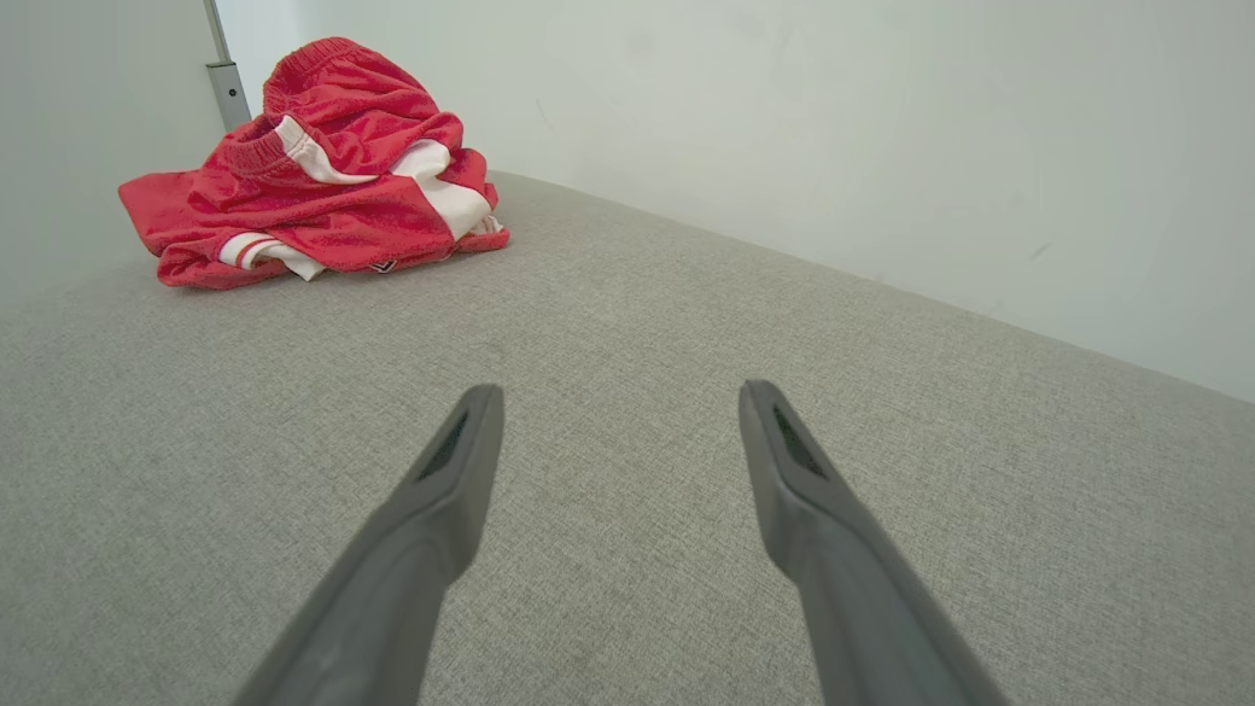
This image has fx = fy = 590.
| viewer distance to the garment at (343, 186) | 35.7 cm |
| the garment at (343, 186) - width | 22.8 cm |
